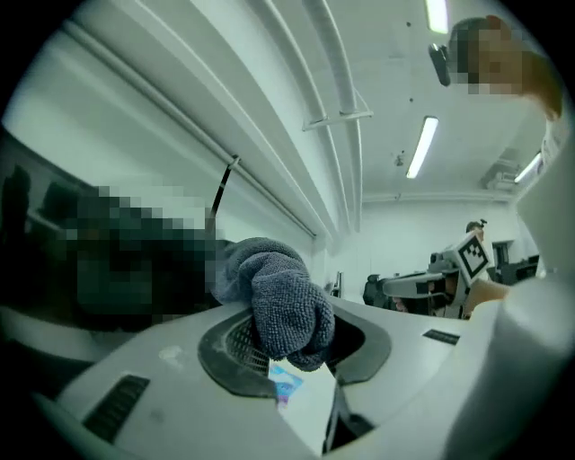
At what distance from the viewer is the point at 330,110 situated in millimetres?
1389

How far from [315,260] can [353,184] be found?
4.123 feet

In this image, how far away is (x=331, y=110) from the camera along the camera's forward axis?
54.43 inches

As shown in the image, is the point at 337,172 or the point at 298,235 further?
the point at 298,235

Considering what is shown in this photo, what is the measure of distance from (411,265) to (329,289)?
63.97 inches

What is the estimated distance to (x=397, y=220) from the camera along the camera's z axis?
2.34 meters

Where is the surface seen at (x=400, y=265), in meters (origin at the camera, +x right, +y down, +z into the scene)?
(2.051, 0.685, 2.047)

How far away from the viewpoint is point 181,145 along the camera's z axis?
47.7 cm

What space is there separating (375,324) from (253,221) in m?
0.95

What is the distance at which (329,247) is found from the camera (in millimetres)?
2318

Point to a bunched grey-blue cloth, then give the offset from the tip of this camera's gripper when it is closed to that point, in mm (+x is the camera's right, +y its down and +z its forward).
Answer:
[282,309], offset (-12, -5, -37)

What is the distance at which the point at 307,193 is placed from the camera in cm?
140.1

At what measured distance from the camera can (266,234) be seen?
1079mm

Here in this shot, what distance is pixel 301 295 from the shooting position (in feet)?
0.25

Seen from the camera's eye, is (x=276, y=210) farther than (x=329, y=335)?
Yes

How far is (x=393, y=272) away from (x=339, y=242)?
1242mm

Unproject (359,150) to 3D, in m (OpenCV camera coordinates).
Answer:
(0.511, -0.565, 0.836)

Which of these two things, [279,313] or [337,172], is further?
[337,172]
